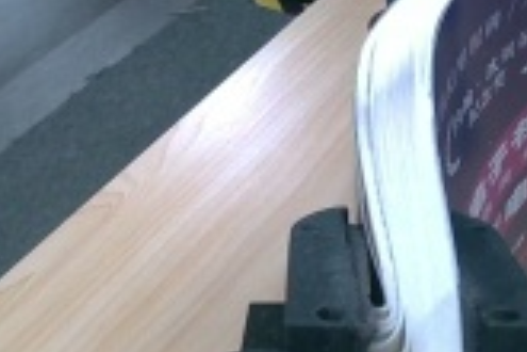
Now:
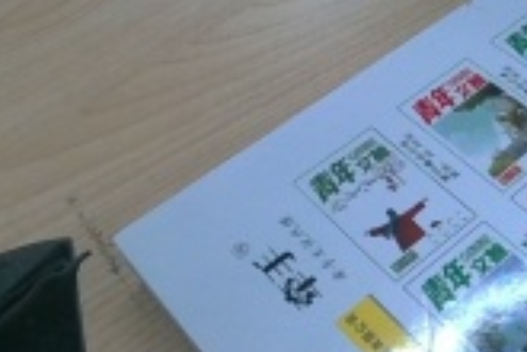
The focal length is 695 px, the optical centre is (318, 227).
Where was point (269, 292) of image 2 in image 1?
out of view
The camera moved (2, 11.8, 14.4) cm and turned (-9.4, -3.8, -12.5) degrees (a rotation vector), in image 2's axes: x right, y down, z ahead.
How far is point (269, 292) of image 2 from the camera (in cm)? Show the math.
Same point in image 1: out of view, so can't triangulate
Depth by eye ~ 14.7 cm
